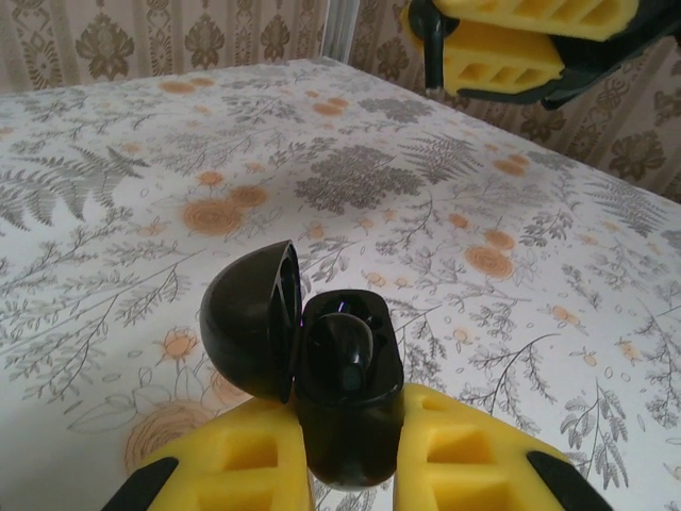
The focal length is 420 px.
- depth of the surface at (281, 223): 32 cm.
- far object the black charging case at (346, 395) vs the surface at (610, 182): The surface at (610, 182).
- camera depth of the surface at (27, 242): 25 cm.
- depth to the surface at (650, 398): 25 cm.
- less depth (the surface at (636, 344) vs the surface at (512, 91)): The surface at (512, 91).
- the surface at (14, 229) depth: 26 cm.
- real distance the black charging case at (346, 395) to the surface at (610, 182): 59 cm.
